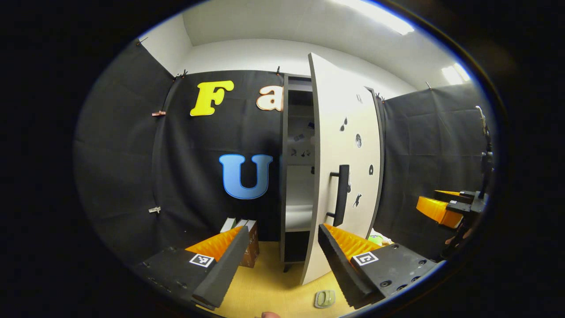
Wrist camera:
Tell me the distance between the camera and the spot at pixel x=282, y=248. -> 16 inches, roughly.
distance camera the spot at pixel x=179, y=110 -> Roughly 26 inches.
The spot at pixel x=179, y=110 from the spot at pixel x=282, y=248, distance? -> Straight line: 38 inches.
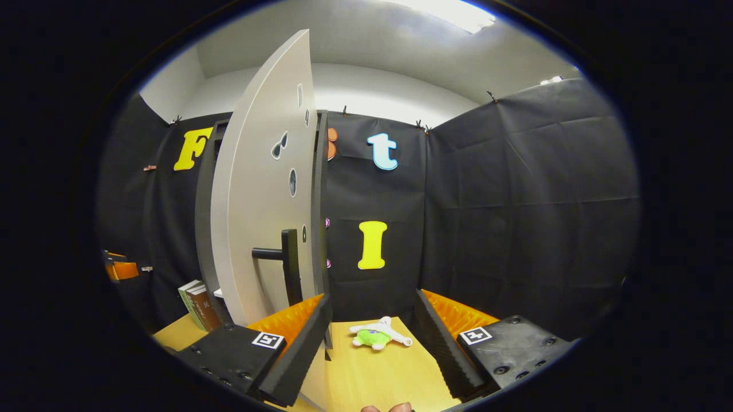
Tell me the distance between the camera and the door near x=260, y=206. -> 7 inches, roughly.
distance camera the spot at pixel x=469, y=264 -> Roughly 31 inches.
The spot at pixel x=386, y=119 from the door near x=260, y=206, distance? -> Straight line: 46 inches.
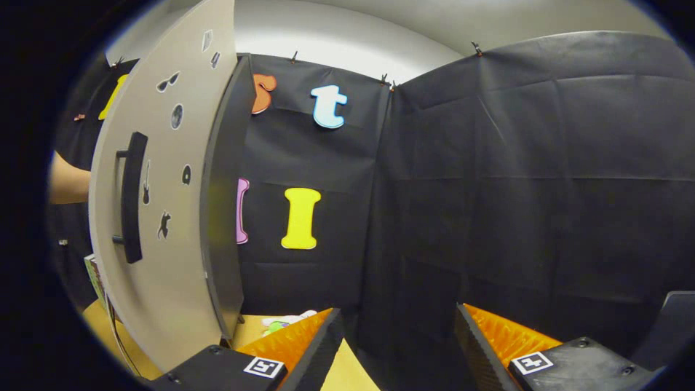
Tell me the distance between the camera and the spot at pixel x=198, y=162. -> 16 inches, roughly.
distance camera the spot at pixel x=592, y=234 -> Roughly 12 inches.
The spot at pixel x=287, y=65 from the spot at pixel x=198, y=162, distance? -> Straight line: 34 inches.
